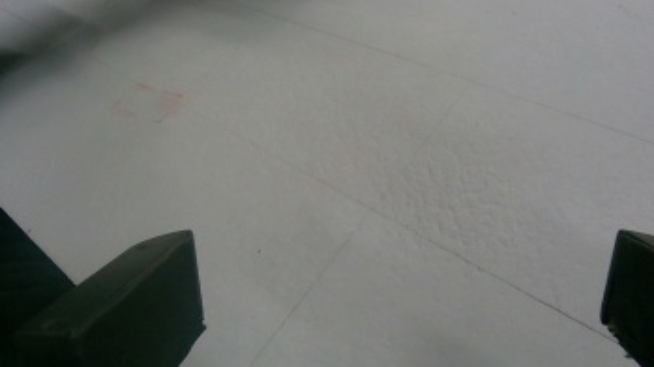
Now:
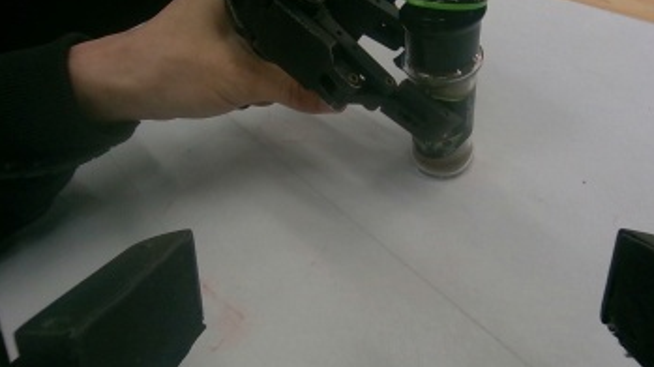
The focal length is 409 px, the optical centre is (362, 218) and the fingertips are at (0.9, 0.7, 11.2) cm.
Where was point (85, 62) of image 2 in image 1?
out of view
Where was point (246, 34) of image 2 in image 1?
out of view
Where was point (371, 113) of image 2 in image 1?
out of view
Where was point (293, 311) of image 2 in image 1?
[225, 81]
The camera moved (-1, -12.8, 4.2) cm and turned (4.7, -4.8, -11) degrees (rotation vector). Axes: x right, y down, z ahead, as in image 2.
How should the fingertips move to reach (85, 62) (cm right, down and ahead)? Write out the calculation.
Match in image 1: out of view, so can't triangulate
Depth ≈ 21.0 cm
Right of the camera ≈ -14.4 cm
Down from the camera ≈ -8.1 cm
From the fingertips = (right, down, depth) − fingertips = (-14.4, -8.1, 21.0) − (0.9, 0.7, 11.2) = (-15.3, -8.8, 9.8) cm
If I closed now, would that point be between the fingertips? no
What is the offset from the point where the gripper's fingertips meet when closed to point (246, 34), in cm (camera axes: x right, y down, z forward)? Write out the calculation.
Match in image 1: out of view, so can't triangulate
Depth ≈ 19.3 cm
Right of the camera = (x − centre x) × depth / focal length = (246 − 362) × 19.3 / 409 = -5.5 cm
Down from the camera = (y − centre y) × depth / focal length = (34 − 218) × 19.3 / 409 = -8.7 cm
From the fingertips = (right, down, depth) − fingertips = (-5.5, -8.7, 19.3) − (0.9, 0.7, 11.2) = (-6.4, -9.4, 8.1) cm
If I closed now, would that point be between the fingertips? no
